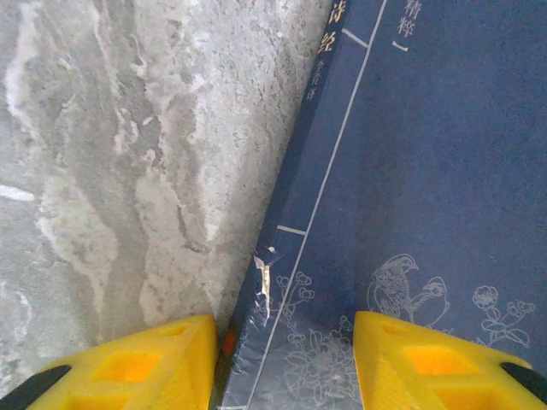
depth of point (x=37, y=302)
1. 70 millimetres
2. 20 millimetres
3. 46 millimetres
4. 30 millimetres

1.

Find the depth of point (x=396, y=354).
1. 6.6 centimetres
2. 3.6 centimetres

1.

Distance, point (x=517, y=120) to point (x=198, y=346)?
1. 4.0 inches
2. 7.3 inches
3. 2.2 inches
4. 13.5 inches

1.

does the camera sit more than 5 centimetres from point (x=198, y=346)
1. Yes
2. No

1.

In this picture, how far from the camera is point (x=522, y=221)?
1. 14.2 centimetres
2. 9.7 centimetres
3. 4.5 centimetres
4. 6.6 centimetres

2.

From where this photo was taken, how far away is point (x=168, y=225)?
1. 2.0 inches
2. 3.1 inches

2.

